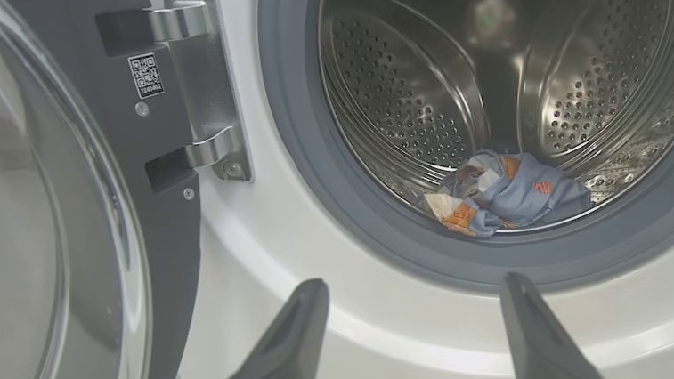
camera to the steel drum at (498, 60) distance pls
21.1 in

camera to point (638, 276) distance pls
11.4 in

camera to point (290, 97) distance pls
11.3 in

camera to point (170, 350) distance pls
11.2 in

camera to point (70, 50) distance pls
8.0 in

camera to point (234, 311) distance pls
14.6 in

